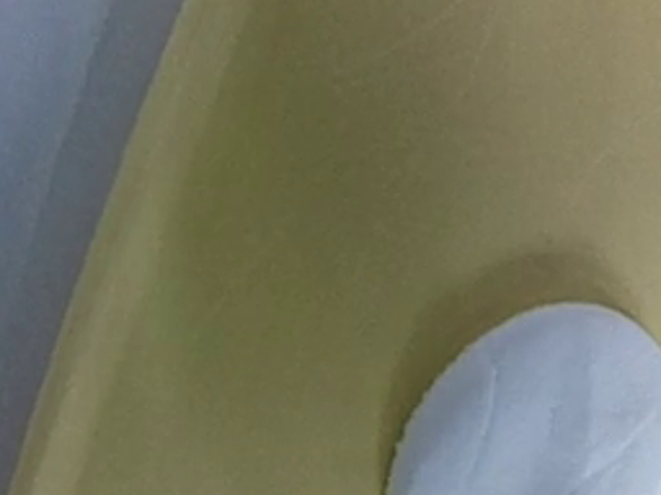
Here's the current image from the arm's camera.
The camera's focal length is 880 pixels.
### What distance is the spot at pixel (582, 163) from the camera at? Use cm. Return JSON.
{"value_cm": 12.9}

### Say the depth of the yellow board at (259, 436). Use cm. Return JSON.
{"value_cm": 11.2}

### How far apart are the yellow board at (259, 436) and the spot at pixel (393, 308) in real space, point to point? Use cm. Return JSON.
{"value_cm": 2.5}

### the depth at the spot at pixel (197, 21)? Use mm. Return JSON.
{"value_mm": 101}

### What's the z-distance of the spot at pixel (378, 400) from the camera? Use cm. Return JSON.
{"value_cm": 12.0}

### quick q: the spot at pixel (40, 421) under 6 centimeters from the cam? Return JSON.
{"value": false}

